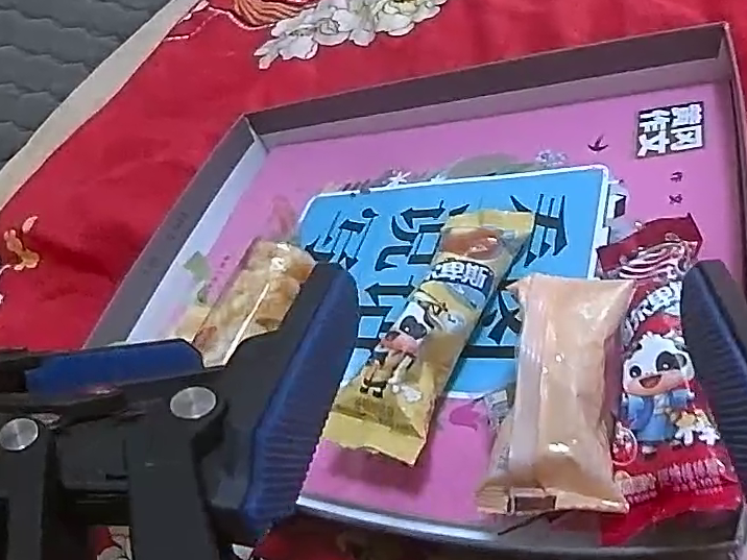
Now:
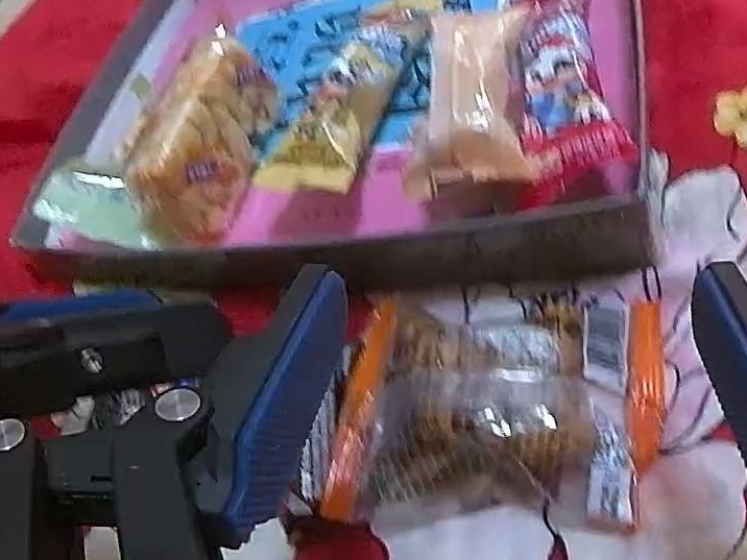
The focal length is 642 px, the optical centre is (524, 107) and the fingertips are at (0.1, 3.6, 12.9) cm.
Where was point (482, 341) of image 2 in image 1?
out of view
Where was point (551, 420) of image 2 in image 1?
out of view
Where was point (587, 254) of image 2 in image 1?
out of view
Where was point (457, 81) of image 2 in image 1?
[546, 388]
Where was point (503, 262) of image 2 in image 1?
out of view
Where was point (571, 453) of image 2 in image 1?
out of view
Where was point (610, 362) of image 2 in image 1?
out of view
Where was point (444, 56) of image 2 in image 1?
[534, 359]
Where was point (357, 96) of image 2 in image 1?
[431, 346]
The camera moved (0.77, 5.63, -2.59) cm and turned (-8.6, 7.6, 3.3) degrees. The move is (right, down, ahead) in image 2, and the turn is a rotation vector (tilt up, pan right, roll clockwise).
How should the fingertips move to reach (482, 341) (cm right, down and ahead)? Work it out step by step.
In image 1: out of view, so can't triangulate
Depth ≈ 15.2 cm
Right of the camera ≈ -1.0 cm
Down from the camera ≈ 5.8 cm
Offset = (right, down, depth) - fingertips = (-1.0, 5.8, 15.2) - (0.1, 3.6, 12.9) = (-1.1, 2.2, 2.3) cm
Between the fingers? no
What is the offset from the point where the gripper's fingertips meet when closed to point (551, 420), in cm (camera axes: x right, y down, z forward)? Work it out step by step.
In image 1: out of view, so can't triangulate
Depth ≈ 13.6 cm
Right of the camera ≈ 0.6 cm
Down from the camera ≈ 7.3 cm
Offset = (right, down, depth) - fingertips = (0.6, 7.3, 13.6) - (0.1, 3.6, 12.9) = (0.5, 3.7, 0.7) cm
Between the fingers? no
